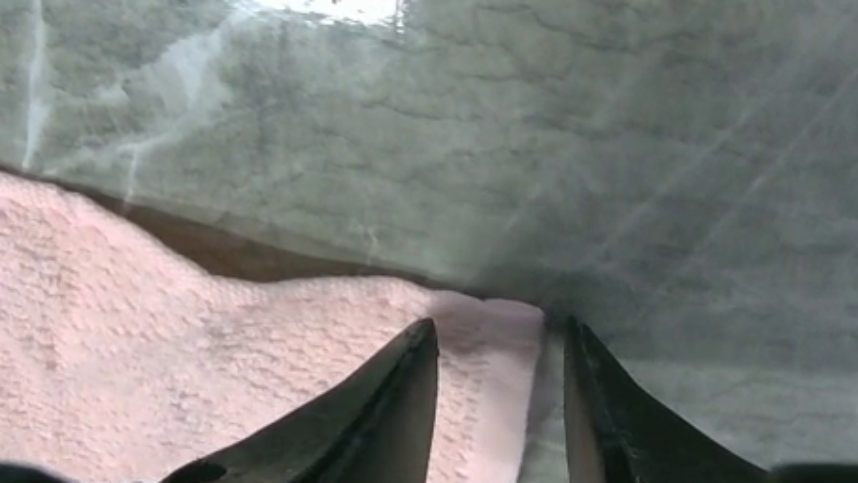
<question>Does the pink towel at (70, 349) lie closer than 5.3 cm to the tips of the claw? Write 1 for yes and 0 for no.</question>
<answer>0</answer>
